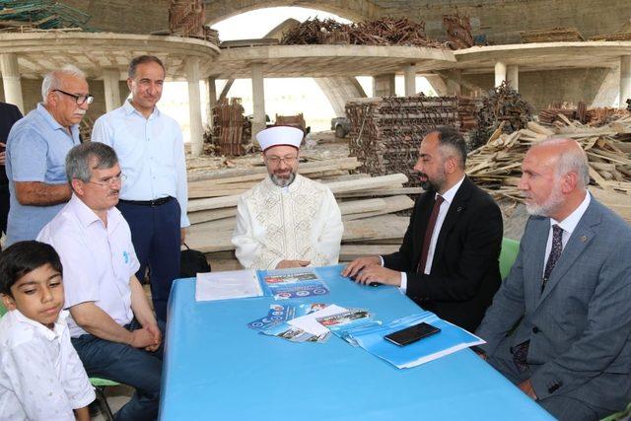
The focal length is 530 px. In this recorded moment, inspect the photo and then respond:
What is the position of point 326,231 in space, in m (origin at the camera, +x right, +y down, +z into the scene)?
(0.09, 0.16, 4.21)

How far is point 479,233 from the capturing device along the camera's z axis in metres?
3.27

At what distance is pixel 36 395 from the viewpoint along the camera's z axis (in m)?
2.35

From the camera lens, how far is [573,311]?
2580 mm

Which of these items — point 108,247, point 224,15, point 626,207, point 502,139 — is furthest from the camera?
point 224,15

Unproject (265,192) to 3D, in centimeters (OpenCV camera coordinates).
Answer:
(-39, -14, 418)

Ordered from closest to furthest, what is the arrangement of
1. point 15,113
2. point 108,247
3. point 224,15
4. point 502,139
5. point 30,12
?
point 108,247 < point 15,113 < point 502,139 < point 30,12 < point 224,15

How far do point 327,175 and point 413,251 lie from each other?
495cm

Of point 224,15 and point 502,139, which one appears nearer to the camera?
point 502,139

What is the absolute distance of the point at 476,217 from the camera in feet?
10.9

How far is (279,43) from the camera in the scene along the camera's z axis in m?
17.8

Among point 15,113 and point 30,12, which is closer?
point 15,113

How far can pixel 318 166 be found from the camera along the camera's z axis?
8.36 meters

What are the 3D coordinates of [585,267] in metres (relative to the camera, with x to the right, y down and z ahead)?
(1.26, 0.27, 2.49)

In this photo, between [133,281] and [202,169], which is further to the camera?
[202,169]

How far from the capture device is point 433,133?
3605 mm

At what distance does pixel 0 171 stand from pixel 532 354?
446cm

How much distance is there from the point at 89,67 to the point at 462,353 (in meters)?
17.6

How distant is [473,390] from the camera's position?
1.82 meters

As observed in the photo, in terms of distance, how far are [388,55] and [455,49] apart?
19.3ft

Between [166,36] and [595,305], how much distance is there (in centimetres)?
1331

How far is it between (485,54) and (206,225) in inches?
695

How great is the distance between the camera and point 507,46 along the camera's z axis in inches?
808
